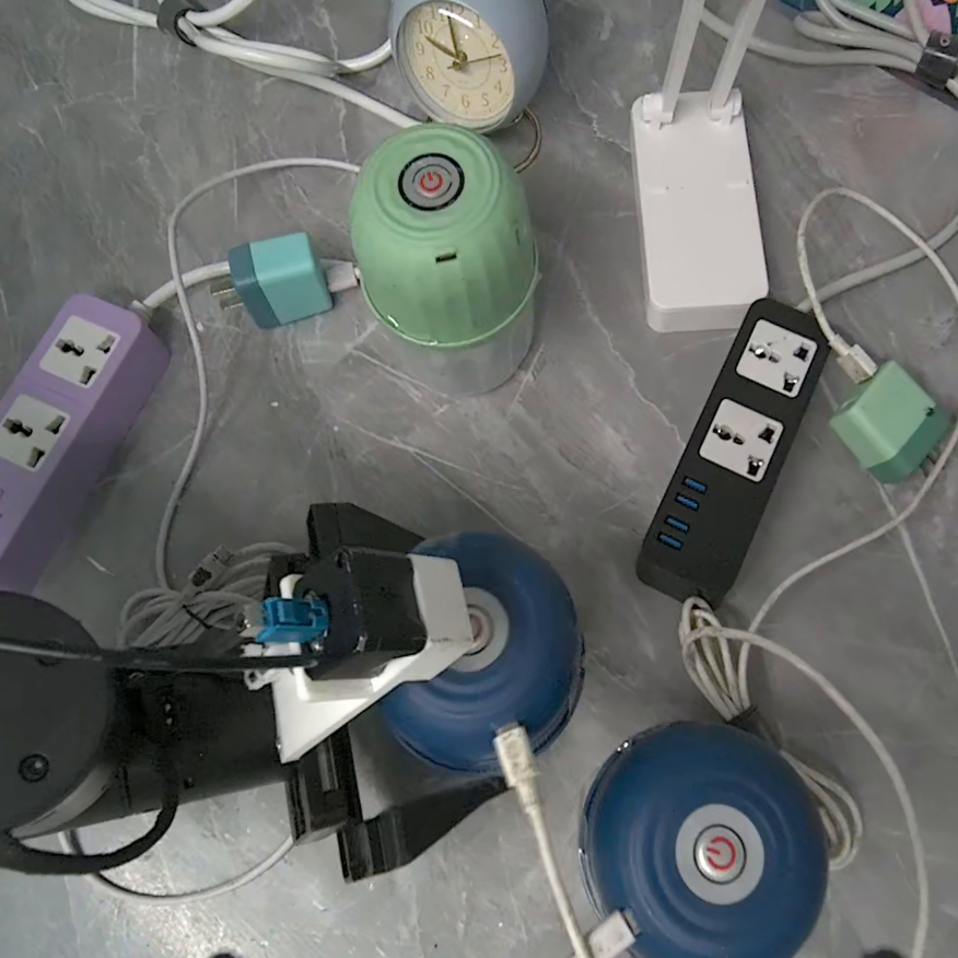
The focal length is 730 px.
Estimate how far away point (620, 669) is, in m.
0.379
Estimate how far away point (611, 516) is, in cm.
40.2
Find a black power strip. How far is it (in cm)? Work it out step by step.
Pixel: (727, 476)
Endpoints: (673, 596), (799, 311)
Size in the image = sqrt((799 - 673)**2 + (596 - 311)**2) = 312 px
Real size ~ 16.2 cm
Depth = focal length * real size / size in the image = 730 * 16.2 / 312 = 37.9 cm
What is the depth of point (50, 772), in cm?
19.1
